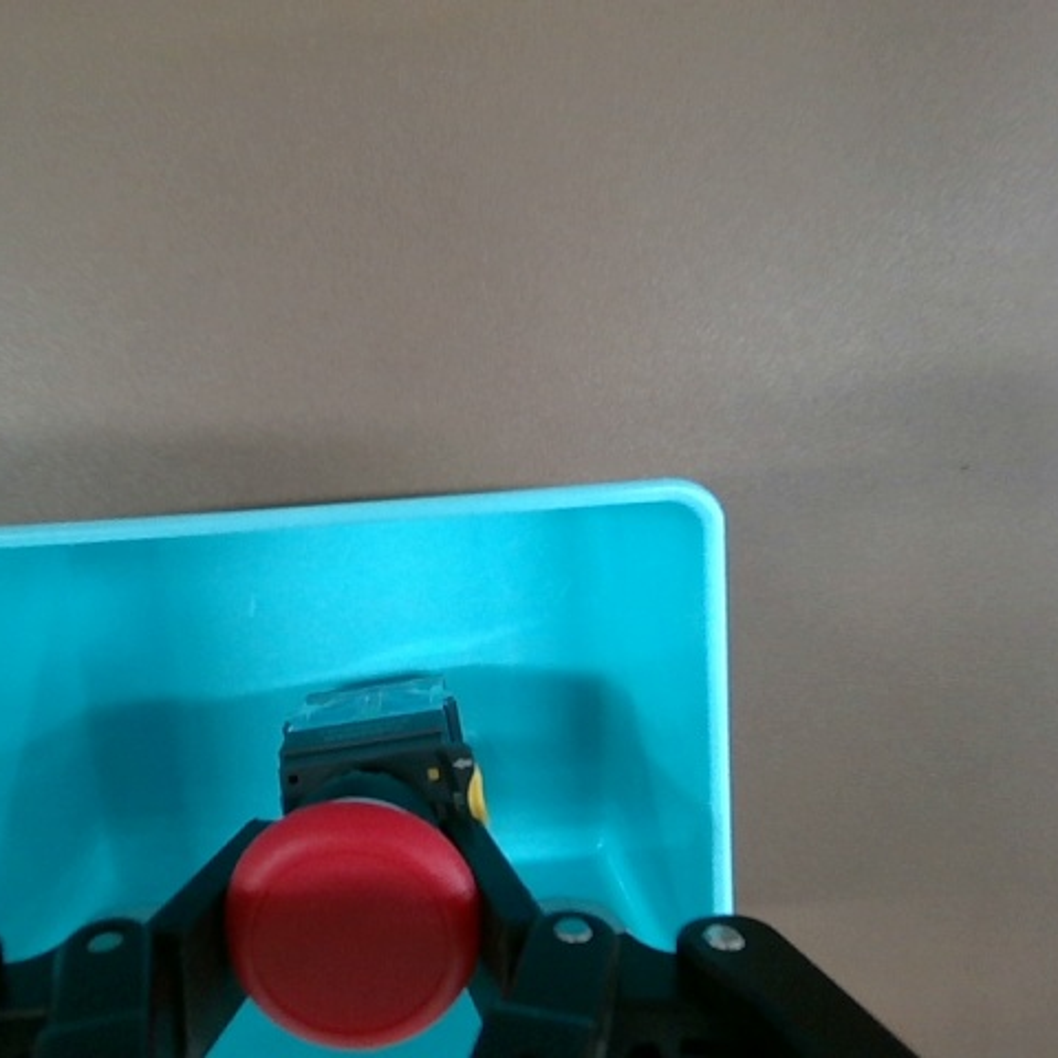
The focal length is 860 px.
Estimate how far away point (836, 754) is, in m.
0.210
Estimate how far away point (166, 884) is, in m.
0.216
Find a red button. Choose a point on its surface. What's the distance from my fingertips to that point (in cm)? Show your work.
Where the fingertips would meet: pixel (365, 861), depth ~ 16.4 cm
Red button: pixel (351, 902), depth ~ 11.9 cm
Ahead = object depth - fingertip depth = 11.9 - 16.4 = -4.5 cm
Right of the fingertips ~ 0.1 cm
Down from the fingertips ~ -1.1 cm
Distance = sqrt(ahead**2 + right**2 + down**2) = sqrt((-4.5)**2 + 0.1**2 + (-1.1)**2) = 4.6 cm
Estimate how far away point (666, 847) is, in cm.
16.7
